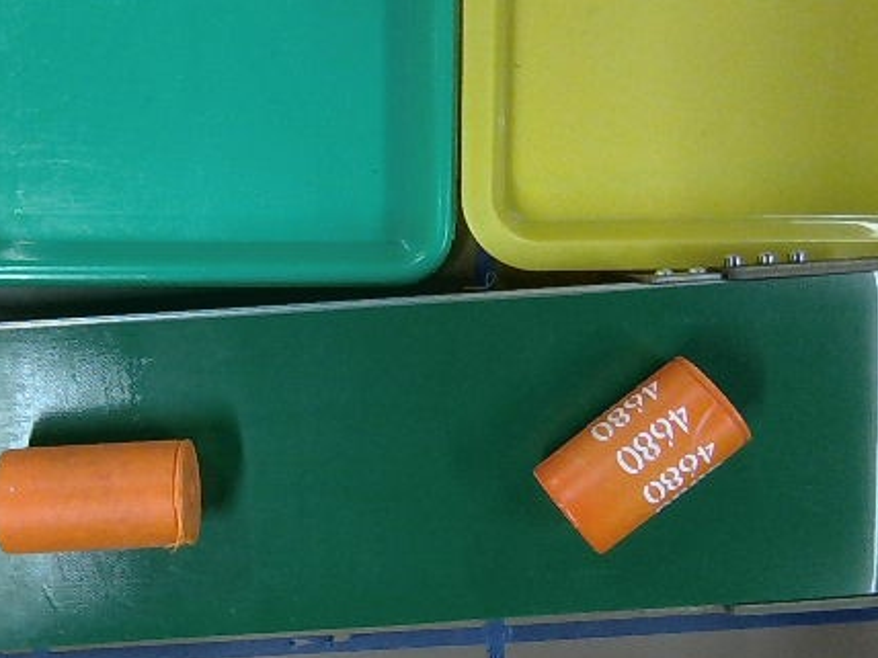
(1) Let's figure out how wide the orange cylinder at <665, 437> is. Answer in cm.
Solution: approximately 4.6cm
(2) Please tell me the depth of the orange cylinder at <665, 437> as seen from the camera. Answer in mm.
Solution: approximately 401mm
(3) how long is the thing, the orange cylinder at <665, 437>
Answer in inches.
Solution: approximately 3.3in
